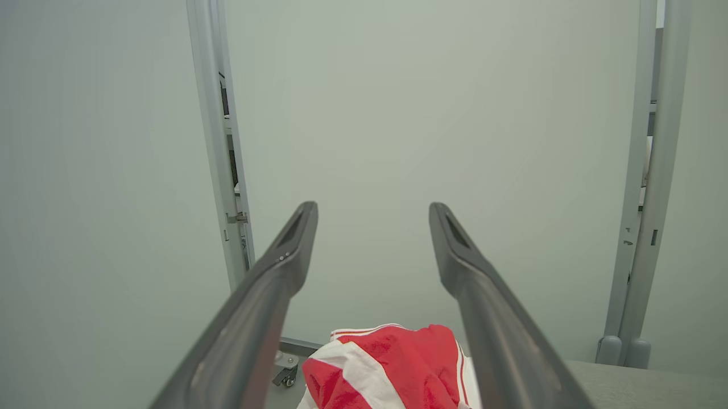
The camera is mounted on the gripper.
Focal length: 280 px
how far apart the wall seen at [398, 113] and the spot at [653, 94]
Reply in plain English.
I'd say 0.495 m.

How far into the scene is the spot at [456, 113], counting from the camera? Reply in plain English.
Its depth is about 0.610 m.

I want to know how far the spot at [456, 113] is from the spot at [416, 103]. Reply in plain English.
About 0.093 m apart.

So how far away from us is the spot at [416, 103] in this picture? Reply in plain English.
About 0.629 m from the camera.

